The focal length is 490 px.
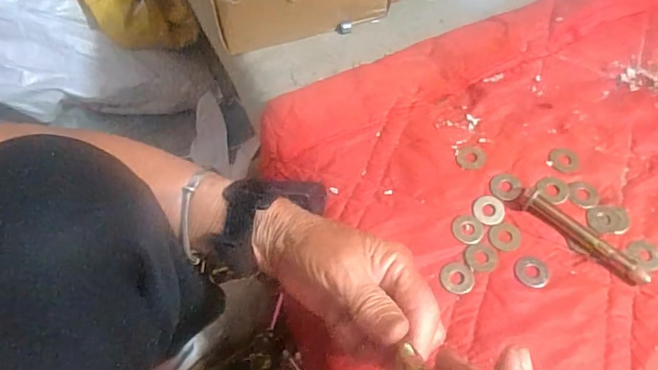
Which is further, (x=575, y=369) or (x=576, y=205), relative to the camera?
(x=576, y=205)

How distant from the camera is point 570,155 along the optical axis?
0.413 m

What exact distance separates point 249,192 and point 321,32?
0.254 m

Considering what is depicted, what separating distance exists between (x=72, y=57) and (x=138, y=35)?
0.410 ft

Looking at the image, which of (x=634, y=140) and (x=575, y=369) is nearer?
(x=575, y=369)

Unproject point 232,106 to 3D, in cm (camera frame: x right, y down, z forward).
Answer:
(-19.4, -15.8, 98.8)

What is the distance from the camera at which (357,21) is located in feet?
1.695

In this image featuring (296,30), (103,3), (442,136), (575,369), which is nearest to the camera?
(575,369)

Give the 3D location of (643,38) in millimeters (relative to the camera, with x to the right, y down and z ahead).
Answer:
(301, -141, 472)

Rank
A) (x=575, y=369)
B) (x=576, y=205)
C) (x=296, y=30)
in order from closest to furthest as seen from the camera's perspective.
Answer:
(x=575, y=369) < (x=576, y=205) < (x=296, y=30)

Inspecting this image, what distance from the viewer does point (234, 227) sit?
0.329m

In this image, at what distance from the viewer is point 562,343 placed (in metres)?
0.337

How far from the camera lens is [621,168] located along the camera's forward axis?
0.408 metres

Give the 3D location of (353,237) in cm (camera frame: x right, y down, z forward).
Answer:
(1.5, 3.1, 29.7)

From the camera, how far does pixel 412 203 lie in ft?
1.318

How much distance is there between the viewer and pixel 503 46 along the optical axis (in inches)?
18.56

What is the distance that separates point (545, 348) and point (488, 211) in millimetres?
109

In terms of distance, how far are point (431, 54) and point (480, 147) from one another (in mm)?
115

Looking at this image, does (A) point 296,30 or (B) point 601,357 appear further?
(A) point 296,30

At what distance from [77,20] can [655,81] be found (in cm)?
92.4

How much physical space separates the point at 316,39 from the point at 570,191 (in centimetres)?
28.9

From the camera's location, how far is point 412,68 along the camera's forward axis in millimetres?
475

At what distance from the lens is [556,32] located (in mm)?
473
